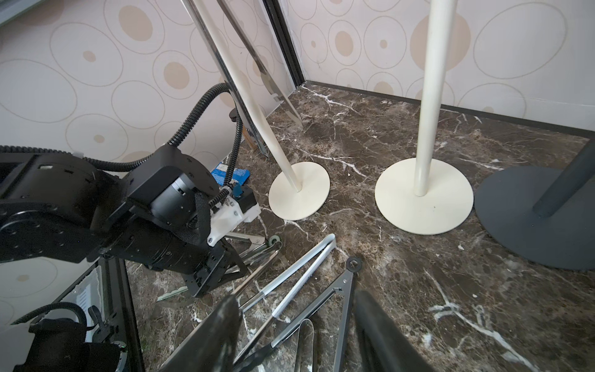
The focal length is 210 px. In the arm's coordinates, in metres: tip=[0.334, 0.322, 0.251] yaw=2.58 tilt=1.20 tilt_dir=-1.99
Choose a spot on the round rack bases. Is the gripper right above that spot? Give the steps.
Round rack bases: at (299, 190)
Spot straight below the gripper: (362, 349)
Gap right in the picture ~ -0.078 m
Gap up in the picture ~ 0.252 m
Picture right, in the arm's axes = (cos(yaw), sin(yaw)) = (cos(2.58), sin(2.58)) = (-0.846, 0.533)
Picture up, in the arm's axes = (-sin(yaw), cos(yaw)) = (-0.533, -0.846)
Move = gap right * picture right + gap up * picture up = -0.078 * (-0.846, 0.533) + 0.252 * (-0.533, -0.846) = (-0.068, -0.255) m
Goal = tip + move = (0.334, 0.322) + (-0.068, -0.255) = (0.266, 0.067) m
Distance to move = sqrt((-0.068)**2 + (-0.255)**2) = 0.264 m
Lined up (within 0.02 m)? 0.264 >= 0.02, so no
